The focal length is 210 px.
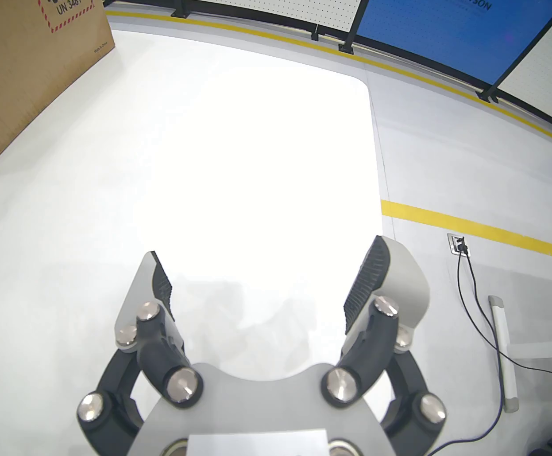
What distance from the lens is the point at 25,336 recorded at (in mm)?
150

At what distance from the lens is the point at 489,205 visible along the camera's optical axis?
49.26 inches

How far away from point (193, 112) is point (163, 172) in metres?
0.108

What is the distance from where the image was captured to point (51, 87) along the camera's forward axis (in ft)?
0.833

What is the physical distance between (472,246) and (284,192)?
1.296 metres

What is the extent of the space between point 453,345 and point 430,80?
7.457ft

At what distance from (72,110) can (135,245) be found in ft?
0.741

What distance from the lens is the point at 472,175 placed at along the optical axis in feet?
4.456

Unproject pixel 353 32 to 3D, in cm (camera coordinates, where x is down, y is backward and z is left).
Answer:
(-171.1, -184.0, -68.0)

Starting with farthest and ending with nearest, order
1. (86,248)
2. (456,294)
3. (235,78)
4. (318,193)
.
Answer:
(456,294), (235,78), (318,193), (86,248)

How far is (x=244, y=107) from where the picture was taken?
1.014ft

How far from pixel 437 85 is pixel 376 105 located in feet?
3.177

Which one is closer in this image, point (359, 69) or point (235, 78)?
point (235, 78)

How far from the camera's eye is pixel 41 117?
249 millimetres

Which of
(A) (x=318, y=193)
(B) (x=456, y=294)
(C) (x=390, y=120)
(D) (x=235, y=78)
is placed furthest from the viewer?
(C) (x=390, y=120)

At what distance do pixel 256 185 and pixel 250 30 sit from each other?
7.500ft

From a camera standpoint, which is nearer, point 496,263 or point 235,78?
point 235,78

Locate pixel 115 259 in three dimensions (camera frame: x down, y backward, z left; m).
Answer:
(0.030, -0.189, 0.148)

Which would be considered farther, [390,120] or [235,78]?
[390,120]

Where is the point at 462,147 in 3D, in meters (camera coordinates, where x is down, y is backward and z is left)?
(-0.562, -1.496, -1.316)

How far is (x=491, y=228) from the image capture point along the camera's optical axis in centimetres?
116.6

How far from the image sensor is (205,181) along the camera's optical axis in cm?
24.2

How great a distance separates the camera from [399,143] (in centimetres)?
137.5
